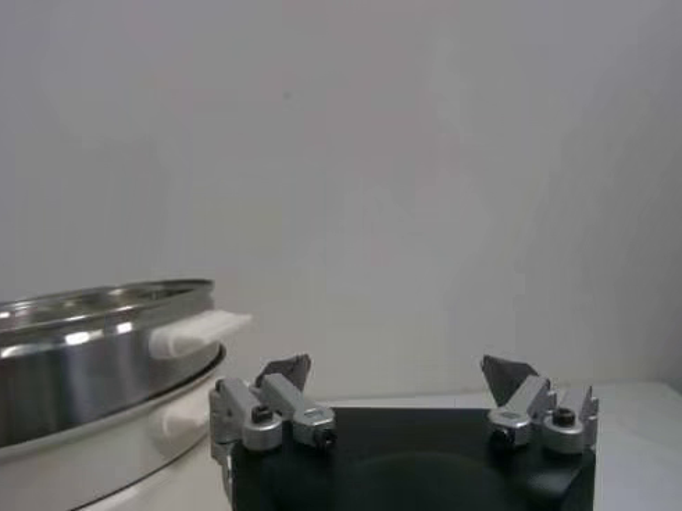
The distance from the camera to the steamer at (53, 368) is 31.0cm.
The distance from the camera to the spot at pixel (95, 46) is 74.0cm.
The distance from the camera to the spot at pixel (500, 231) is 62.7cm.
The distance from the camera to the spot at pixel (527, 307) is 62.9cm.
The distance from the camera to the spot at pixel (435, 328) is 66.0cm.
